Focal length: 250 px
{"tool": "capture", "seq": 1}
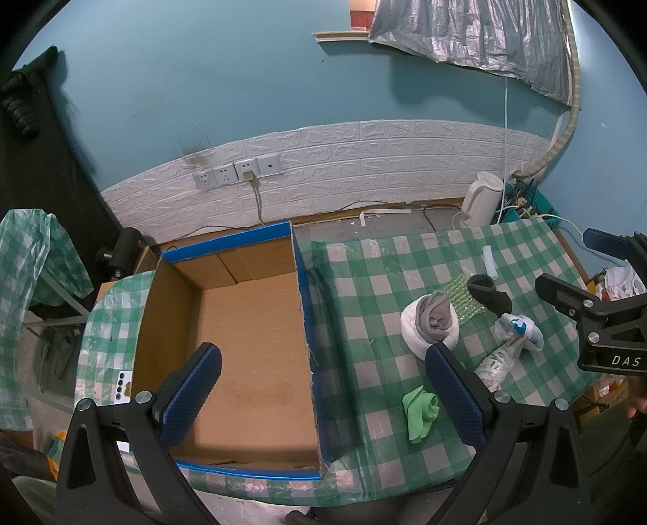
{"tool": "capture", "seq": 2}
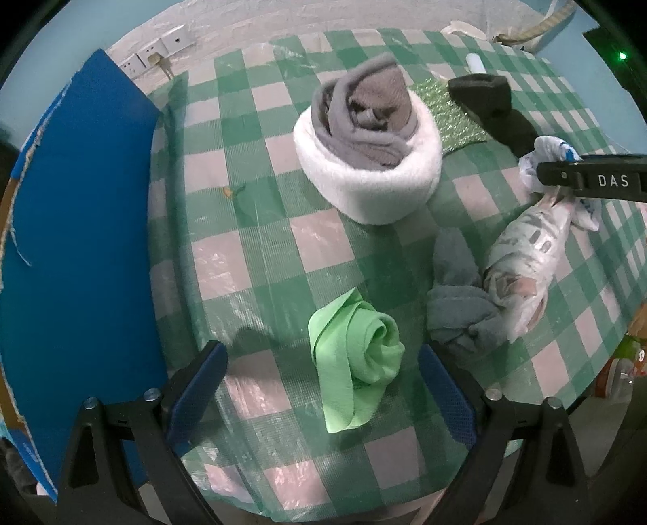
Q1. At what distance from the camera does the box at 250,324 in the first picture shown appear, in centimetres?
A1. 37.1 cm.

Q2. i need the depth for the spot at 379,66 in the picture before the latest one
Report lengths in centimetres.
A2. 54.4 cm.

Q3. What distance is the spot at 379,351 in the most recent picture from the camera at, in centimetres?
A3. 10.6 cm.

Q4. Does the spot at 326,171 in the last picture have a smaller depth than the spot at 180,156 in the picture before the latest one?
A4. Yes.

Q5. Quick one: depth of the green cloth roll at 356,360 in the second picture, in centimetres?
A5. 10.1 cm.

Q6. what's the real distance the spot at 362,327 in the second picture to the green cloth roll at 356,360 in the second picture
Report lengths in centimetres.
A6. 1.4 cm.

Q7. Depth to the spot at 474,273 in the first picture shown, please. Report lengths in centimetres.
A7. 39.3 cm.

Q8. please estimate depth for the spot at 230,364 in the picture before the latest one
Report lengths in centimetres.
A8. 33.4 cm.

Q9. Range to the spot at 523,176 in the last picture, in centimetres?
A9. 14.8 cm.

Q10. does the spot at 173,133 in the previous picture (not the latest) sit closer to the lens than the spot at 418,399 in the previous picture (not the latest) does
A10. No.

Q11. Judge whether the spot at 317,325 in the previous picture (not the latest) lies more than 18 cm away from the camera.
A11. Yes.

